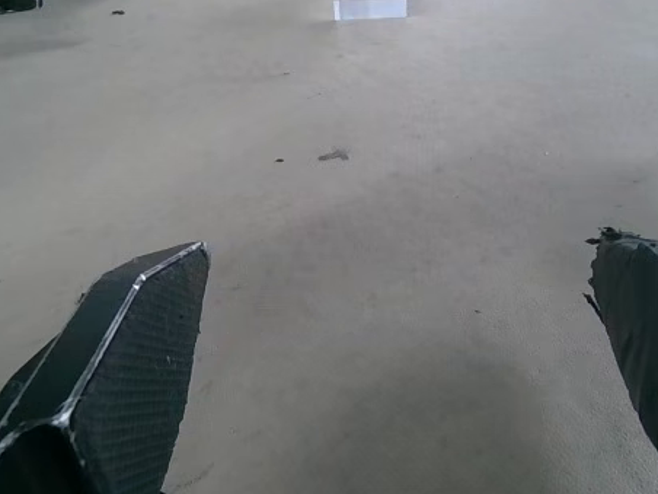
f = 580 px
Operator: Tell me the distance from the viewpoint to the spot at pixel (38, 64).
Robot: 212mm.
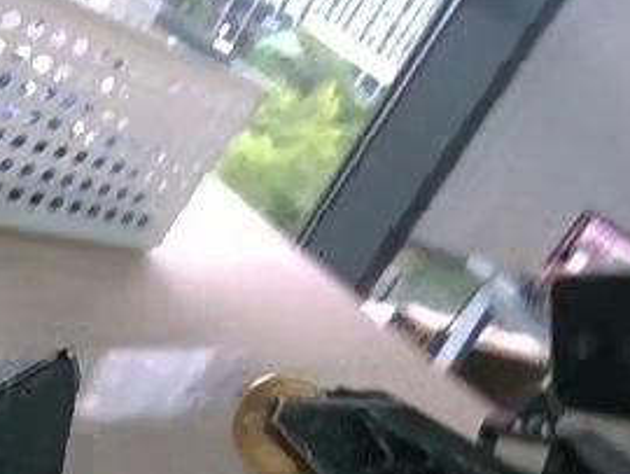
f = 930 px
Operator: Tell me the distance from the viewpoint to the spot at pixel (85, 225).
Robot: 527mm.
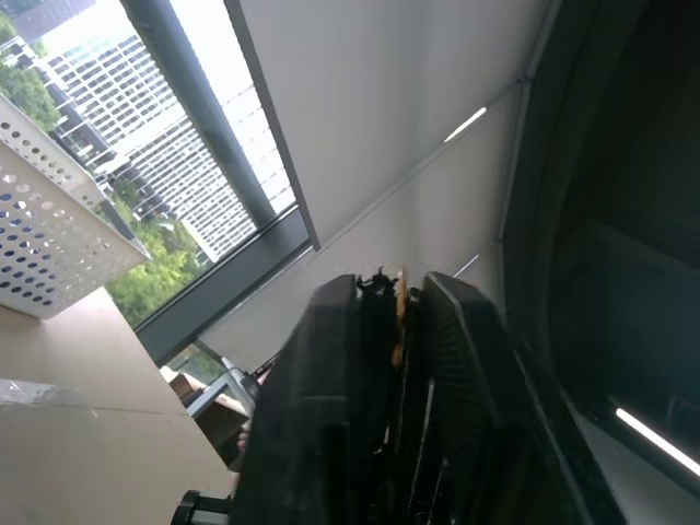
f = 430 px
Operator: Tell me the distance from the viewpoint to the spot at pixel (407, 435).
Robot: 81mm.
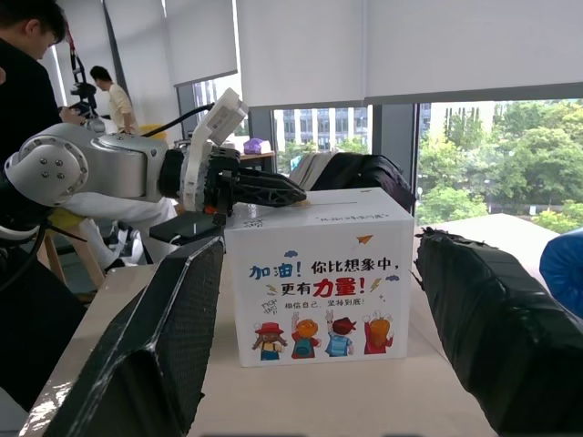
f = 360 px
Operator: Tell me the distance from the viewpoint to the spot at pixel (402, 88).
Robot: 872mm.
